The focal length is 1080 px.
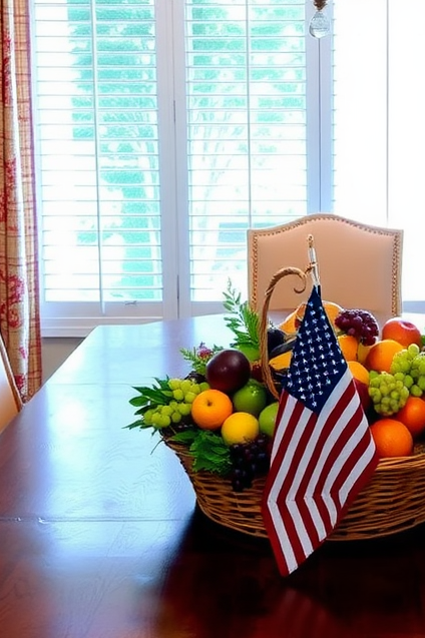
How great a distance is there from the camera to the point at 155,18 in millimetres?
4092

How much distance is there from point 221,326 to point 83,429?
0.83 meters

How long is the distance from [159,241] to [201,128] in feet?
1.57

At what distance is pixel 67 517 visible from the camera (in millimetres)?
1839

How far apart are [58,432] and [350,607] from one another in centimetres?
90

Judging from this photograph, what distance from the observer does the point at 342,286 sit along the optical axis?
325cm

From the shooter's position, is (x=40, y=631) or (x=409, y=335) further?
(x=409, y=335)

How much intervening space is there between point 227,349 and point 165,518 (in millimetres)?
311

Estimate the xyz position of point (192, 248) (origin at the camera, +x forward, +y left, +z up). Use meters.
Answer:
(4.28, 0.08, 0.28)

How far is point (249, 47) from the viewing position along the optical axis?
4061mm

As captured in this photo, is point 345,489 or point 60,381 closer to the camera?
point 345,489

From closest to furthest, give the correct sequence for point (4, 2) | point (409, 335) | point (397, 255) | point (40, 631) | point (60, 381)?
point (40, 631), point (409, 335), point (60, 381), point (397, 255), point (4, 2)

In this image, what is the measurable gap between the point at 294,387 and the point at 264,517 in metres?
0.19

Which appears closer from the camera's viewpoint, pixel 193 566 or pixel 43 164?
pixel 193 566

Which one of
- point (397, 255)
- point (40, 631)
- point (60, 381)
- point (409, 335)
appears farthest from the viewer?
point (397, 255)

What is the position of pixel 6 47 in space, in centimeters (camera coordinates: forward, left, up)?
(395, 75, 100)

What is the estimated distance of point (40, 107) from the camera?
13.8 ft

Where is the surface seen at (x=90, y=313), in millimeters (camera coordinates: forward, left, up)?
(4367, 480, 25)

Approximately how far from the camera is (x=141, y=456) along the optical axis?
2.10 m

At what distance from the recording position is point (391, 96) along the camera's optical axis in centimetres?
406

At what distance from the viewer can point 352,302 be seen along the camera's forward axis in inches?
127

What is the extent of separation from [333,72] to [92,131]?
0.97 meters

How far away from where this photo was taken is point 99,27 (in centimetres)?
412
